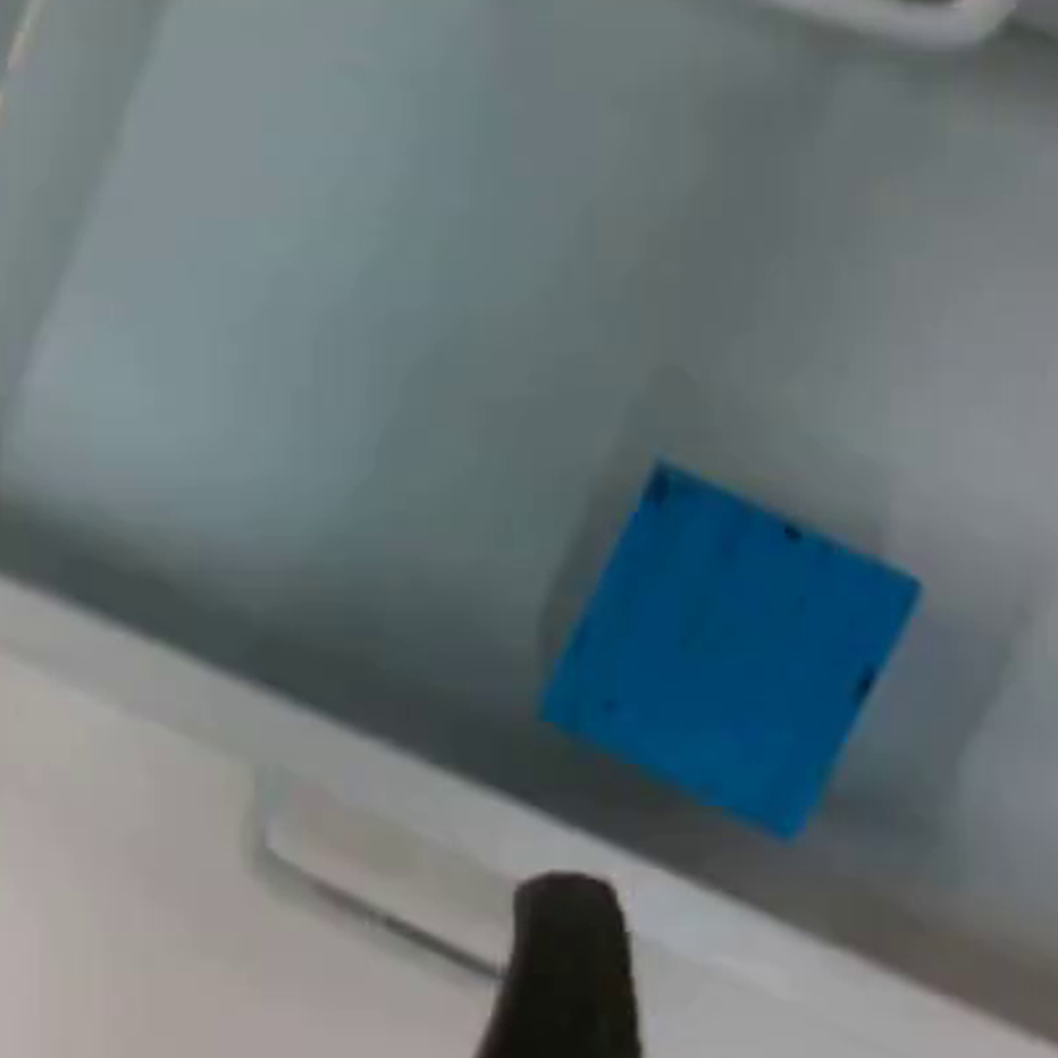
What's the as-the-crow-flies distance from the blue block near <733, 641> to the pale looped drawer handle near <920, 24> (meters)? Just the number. 0.105
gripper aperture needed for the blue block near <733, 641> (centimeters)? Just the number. 4.8
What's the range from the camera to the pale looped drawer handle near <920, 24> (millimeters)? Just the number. 211
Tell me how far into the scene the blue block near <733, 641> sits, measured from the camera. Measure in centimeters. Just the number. 27.3
